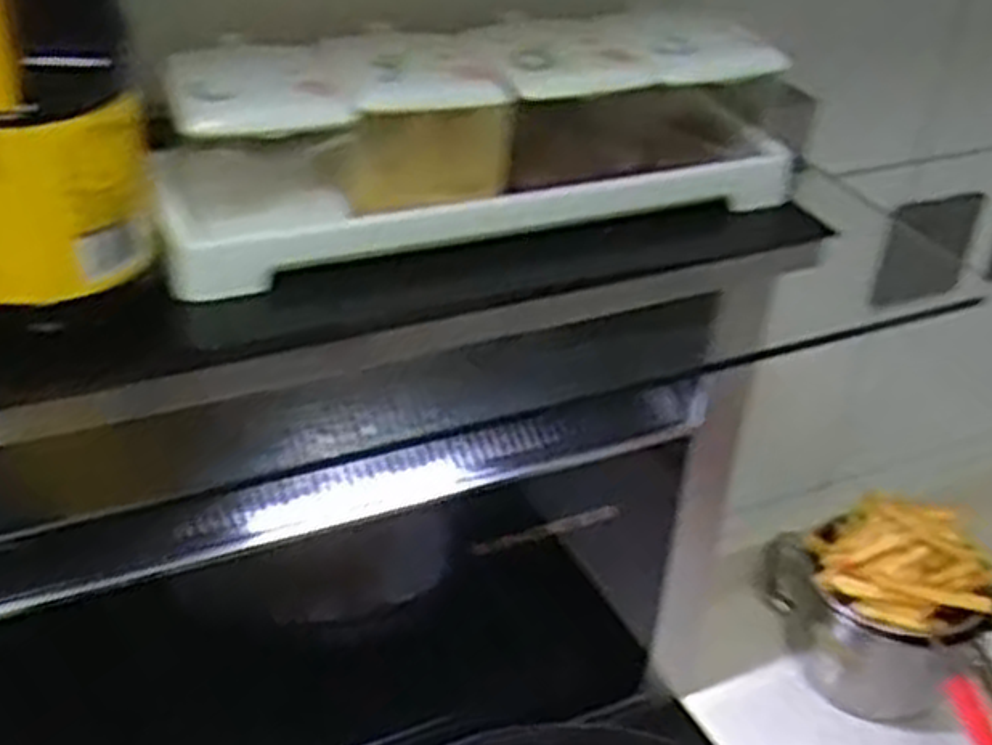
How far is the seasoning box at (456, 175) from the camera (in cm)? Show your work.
Endpoints: (153, 180), (772, 103)
Actual size: about 29.6 cm
Apparent size = sqrt((772 - 153)^2 + (180 - 103)^2) = 624 px
Focal length: about 1200 px
Distance = focal length * actual size / apparent size = 1200 * 29.6 / 624 = 56.9 cm
